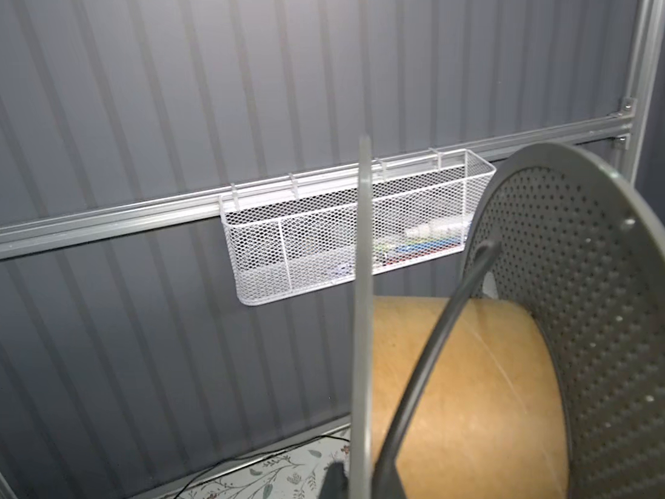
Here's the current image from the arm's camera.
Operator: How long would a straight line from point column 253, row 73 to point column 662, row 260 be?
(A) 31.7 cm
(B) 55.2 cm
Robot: (B)
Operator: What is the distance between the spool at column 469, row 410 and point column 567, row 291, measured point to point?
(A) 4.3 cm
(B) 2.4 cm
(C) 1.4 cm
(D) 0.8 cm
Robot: (A)
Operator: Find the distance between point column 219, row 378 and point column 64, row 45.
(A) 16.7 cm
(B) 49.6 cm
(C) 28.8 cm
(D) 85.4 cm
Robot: (B)
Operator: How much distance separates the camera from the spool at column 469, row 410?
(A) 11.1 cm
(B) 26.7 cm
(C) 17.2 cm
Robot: (A)
